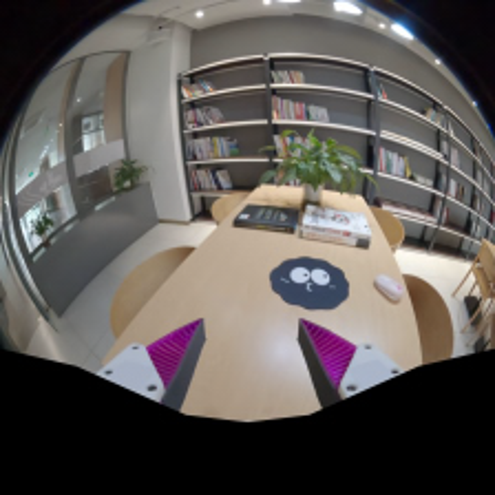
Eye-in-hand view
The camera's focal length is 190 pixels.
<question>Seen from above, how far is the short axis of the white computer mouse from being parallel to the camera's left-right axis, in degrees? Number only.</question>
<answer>28</answer>
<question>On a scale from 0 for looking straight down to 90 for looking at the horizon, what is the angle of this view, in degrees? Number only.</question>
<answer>56</answer>
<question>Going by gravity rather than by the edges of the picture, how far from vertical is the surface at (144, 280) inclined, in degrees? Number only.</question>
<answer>36</answer>
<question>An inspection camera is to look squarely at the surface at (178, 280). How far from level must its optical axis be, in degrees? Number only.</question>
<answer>90</answer>
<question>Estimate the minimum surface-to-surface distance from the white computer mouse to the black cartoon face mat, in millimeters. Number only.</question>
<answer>79</answer>
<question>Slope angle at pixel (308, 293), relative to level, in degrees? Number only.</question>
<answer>1</answer>
